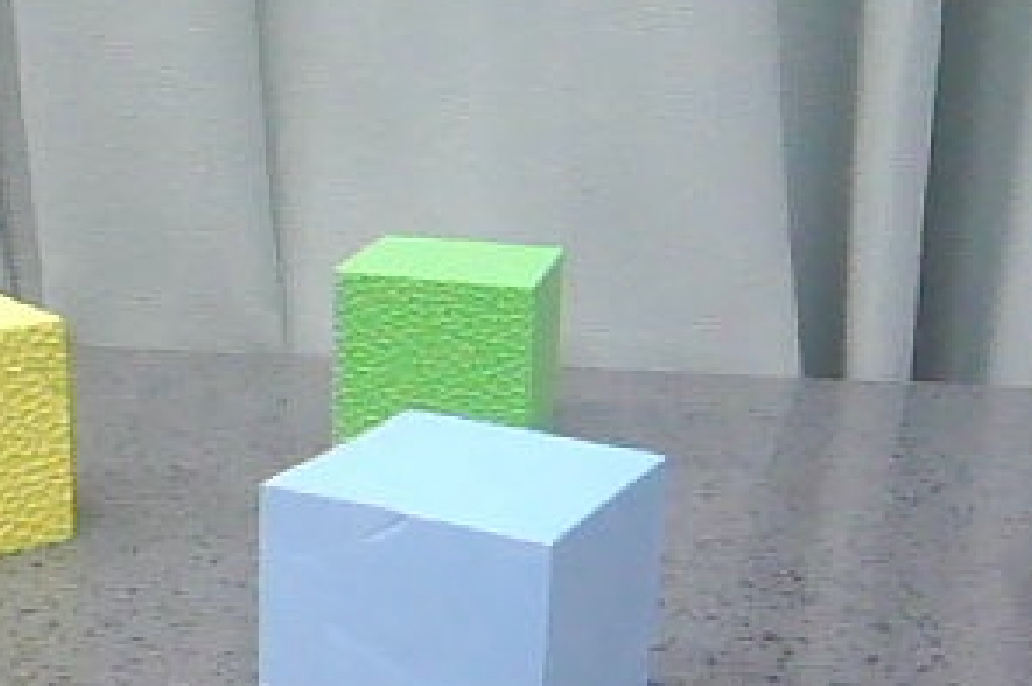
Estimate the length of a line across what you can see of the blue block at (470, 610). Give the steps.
Actual size ≈ 8.0 cm
Edges: (260, 610), (655, 610)
Apparent size = 655 − 260 = 395 px
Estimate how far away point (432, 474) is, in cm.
32.7
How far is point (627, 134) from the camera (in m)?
0.62
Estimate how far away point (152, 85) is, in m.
0.61
